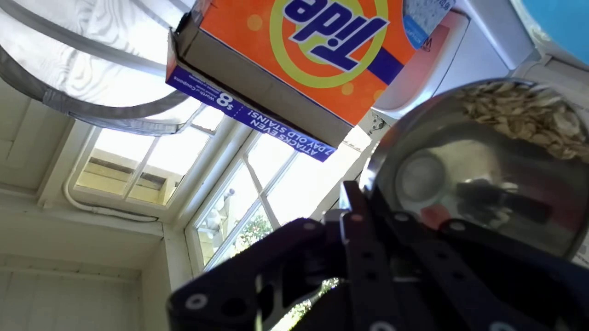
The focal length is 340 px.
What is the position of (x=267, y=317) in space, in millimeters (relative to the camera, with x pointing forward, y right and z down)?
(98, -9, 44)

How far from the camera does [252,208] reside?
141.4 centimetres

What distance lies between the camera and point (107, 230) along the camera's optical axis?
1.629 meters

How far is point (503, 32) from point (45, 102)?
77.8cm

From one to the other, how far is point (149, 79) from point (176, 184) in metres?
1.279

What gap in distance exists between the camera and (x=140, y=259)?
5.891 ft

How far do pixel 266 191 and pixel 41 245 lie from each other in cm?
116.8

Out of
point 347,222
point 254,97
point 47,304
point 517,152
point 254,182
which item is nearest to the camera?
point 347,222

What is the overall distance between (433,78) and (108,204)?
168.7 cm

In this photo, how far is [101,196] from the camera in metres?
1.649

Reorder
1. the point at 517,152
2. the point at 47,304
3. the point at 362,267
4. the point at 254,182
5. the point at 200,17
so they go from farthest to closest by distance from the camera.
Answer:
the point at 47,304 > the point at 254,182 > the point at 200,17 > the point at 517,152 > the point at 362,267

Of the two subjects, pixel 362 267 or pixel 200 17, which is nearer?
pixel 362 267

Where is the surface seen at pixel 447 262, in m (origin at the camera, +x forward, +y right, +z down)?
(0.094, 0.042, 0.027)

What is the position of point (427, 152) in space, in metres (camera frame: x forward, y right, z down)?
(0.186, 0.072, -0.008)

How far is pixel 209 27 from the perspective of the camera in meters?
0.336

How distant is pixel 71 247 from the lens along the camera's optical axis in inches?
65.26

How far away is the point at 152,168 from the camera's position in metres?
1.883

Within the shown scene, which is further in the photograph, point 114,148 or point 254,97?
point 114,148

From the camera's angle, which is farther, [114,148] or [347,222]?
[114,148]

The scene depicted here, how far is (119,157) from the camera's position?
181.3 cm

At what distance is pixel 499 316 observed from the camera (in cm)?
7.2

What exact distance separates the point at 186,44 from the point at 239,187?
1.432m

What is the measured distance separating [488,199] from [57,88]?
0.761 m
